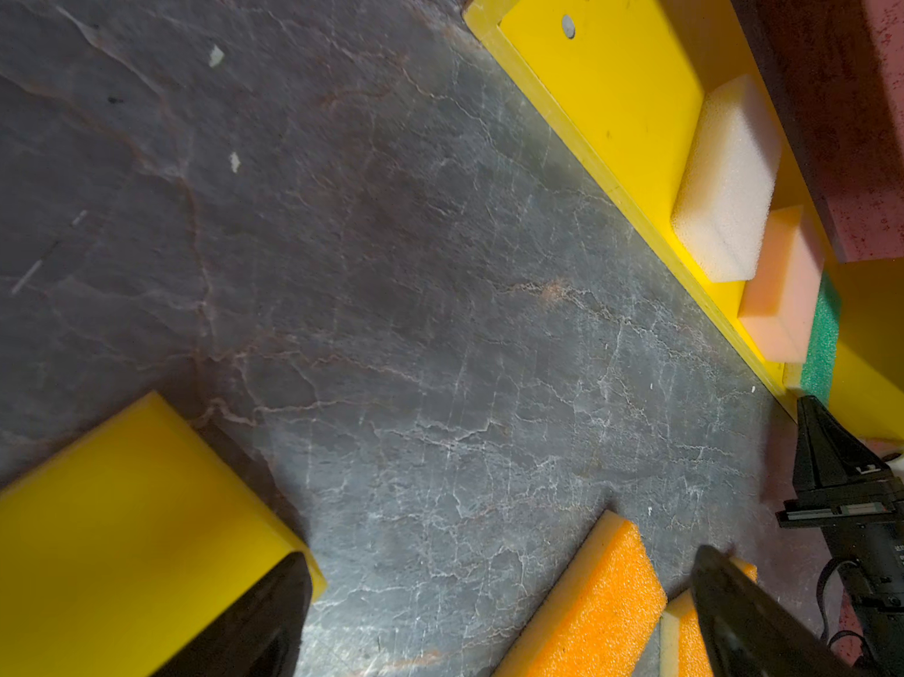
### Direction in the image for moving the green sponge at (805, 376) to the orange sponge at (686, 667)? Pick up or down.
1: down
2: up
1

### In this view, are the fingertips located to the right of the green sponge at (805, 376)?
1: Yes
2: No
2

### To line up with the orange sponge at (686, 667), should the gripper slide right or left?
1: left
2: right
2

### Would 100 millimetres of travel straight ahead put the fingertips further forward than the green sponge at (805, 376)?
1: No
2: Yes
1

